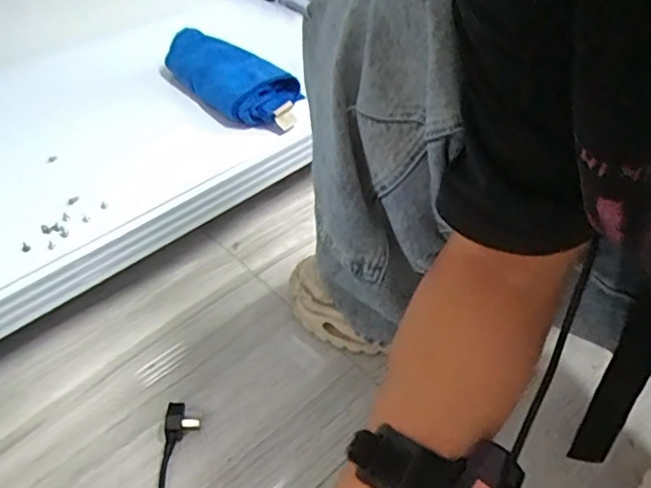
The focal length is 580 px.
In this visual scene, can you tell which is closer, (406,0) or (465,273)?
(406,0)

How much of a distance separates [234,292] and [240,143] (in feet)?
0.615

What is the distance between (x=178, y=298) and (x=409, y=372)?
1.422 feet

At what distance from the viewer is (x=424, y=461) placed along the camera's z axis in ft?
1.115

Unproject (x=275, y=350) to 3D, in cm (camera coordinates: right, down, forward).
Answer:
(-5.9, 12.5, 68.4)

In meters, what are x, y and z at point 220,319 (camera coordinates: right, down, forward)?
(-0.127, 0.092, 0.709)

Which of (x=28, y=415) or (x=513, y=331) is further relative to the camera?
(x=28, y=415)

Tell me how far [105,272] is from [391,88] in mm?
406

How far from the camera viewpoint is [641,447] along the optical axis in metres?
0.602

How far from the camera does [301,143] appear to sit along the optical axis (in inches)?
29.66

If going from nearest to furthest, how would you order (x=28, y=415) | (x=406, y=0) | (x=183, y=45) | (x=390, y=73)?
1. (x=406, y=0)
2. (x=390, y=73)
3. (x=28, y=415)
4. (x=183, y=45)

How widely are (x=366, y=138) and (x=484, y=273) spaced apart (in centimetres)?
11.6

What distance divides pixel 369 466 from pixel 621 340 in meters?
0.232

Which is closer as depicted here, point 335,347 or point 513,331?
point 513,331

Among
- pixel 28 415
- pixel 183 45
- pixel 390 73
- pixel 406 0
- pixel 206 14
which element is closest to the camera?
pixel 406 0

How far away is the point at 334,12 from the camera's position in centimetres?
36.3

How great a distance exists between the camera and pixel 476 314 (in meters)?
0.359

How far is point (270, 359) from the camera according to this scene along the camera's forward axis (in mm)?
677

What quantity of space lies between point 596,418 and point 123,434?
456 mm

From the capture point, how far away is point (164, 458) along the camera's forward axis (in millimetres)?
575

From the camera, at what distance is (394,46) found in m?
0.339

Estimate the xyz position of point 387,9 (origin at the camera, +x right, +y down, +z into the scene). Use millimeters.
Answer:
(35, -131, 326)

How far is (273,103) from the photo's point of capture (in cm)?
73.8
